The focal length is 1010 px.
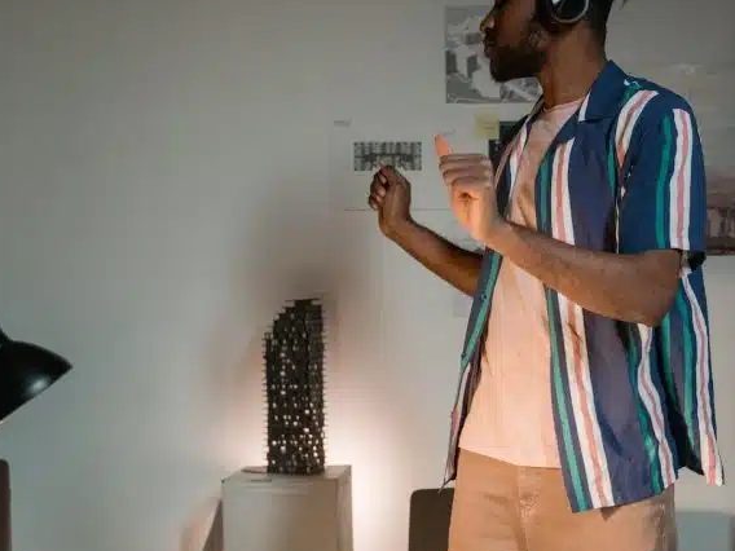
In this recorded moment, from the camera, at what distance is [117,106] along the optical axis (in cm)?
318

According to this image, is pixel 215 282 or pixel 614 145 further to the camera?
pixel 215 282

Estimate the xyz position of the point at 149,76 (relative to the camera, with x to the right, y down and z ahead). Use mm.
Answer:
(-654, -600, 3168)

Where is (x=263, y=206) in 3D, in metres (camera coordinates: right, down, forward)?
(-0.31, -0.21, 3.13)

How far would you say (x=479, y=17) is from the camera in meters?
3.03

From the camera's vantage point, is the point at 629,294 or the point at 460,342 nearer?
the point at 629,294

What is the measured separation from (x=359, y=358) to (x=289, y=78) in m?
0.87

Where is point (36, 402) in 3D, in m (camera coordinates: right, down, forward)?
(-1.00, 0.39, 3.22)

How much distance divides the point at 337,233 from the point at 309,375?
0.47m

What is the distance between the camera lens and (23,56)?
10.6 ft

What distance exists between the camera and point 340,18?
3.08 m

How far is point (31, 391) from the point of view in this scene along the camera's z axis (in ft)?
3.57

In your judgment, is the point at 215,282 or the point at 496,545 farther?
the point at 215,282

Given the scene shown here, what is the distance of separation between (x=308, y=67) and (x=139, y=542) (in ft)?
5.07

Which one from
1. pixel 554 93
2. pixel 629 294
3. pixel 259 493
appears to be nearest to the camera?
pixel 629 294

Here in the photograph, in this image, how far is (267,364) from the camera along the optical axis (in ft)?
9.56

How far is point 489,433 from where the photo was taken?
5.73 ft

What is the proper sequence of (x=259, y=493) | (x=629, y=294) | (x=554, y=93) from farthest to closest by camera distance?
(x=259, y=493) > (x=554, y=93) > (x=629, y=294)

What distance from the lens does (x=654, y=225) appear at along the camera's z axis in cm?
159

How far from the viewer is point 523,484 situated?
1.69 metres

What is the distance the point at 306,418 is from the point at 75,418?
81cm

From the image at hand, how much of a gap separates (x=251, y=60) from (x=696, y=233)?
185 centimetres

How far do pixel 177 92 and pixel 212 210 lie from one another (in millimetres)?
369
